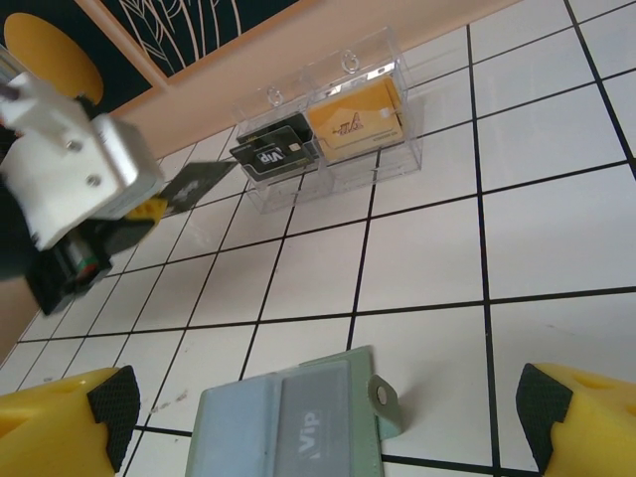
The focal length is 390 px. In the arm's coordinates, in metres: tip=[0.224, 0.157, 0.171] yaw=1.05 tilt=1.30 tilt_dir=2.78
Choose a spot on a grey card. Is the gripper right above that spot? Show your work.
Grey card: at (318, 432)
Going straight down, the gripper lands: below the picture
Gap right in the picture ≈ -0.097 m
Gap up in the picture ≈ 0.054 m
Picture right, in the arm's axes = (cos(yaw), sin(yaw)) = (cos(1.05), sin(1.05)) = (0.498, 0.867)
Picture up, in the arm's axes = (-sin(yaw), cos(yaw)) = (-0.867, 0.498)
Move = gap right · picture right + gap up · picture up = -0.097 · (0.498, 0.867) + 0.054 · (-0.867, 0.498) = (-0.095, -0.057) m
Target = tip + move = (0.224, 0.157) + (-0.095, -0.057) = (0.129, 0.100) m
Length of the move = √((-0.095)² + (-0.057)²) = 0.111 m
Lined up (within 0.02 m)? 0.111 ≥ 0.02, so no
